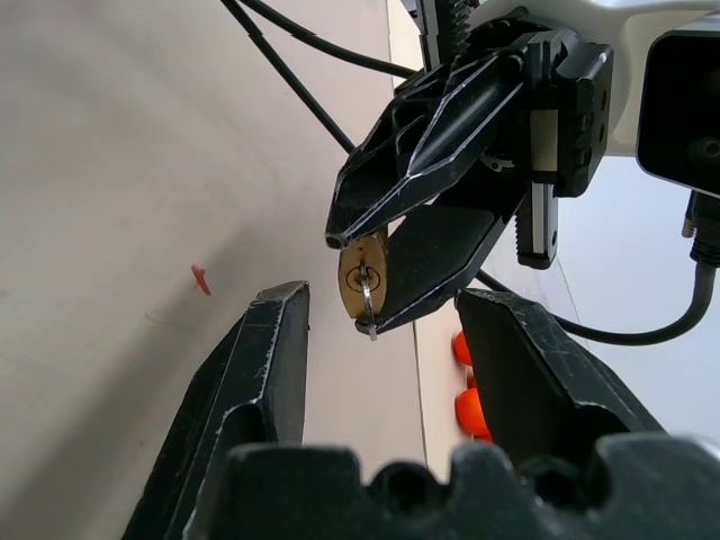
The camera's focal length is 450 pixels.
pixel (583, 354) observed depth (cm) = 6.9
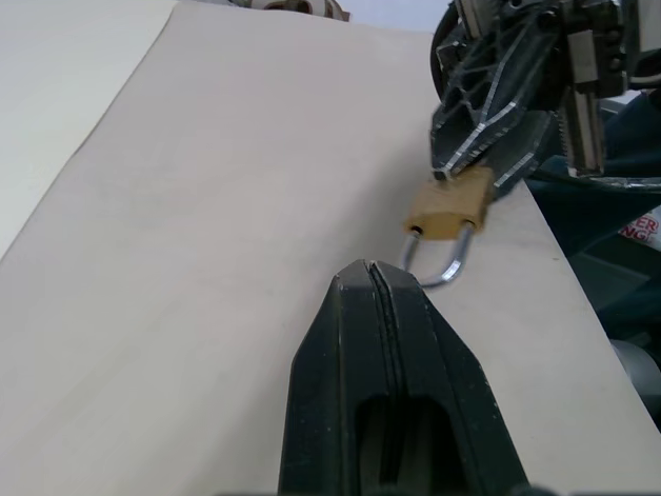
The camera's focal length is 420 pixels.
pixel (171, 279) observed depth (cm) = 23.2
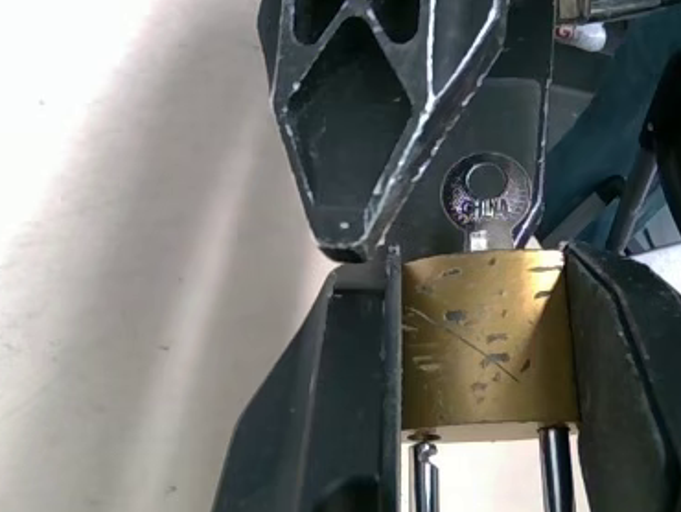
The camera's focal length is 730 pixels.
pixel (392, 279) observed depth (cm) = 8.5
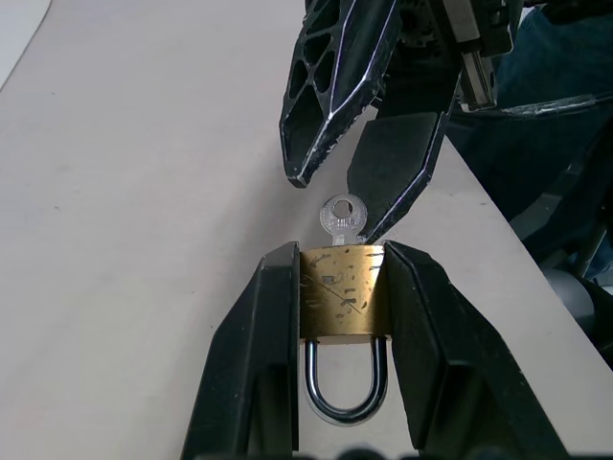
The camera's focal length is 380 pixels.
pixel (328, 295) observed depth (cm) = 8.9
